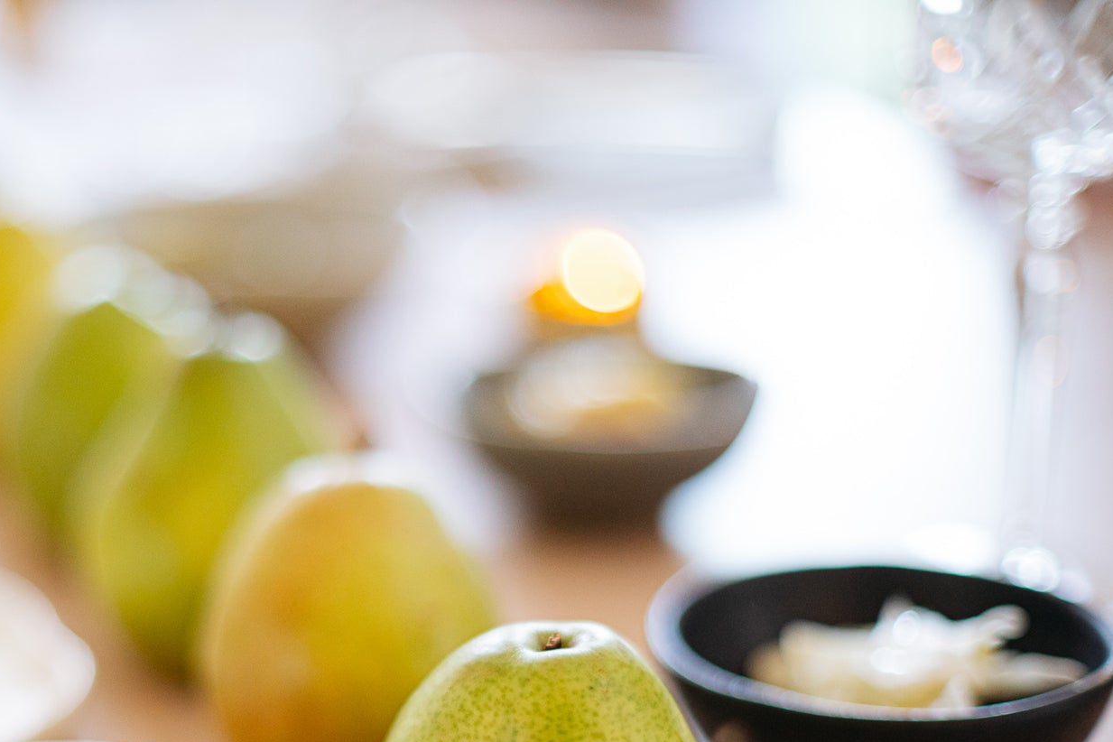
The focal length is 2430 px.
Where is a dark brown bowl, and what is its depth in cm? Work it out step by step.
Pixel: (884, 740)
Opposite edges: (648, 643), (1089, 733)
Span in pixels = sqrt((1089 - 648)**2 + (733 - 643)**2) = 450 px
Physical span ~ 10.8 cm
Depth = focal length * physical span / span in pixels = 2430 * 10.8 / 450 = 58.3 cm
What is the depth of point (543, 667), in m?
0.526
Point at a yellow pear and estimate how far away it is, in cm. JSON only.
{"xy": [331, 620], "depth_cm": 60.2}
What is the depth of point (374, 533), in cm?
60.8
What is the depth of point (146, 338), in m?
0.789
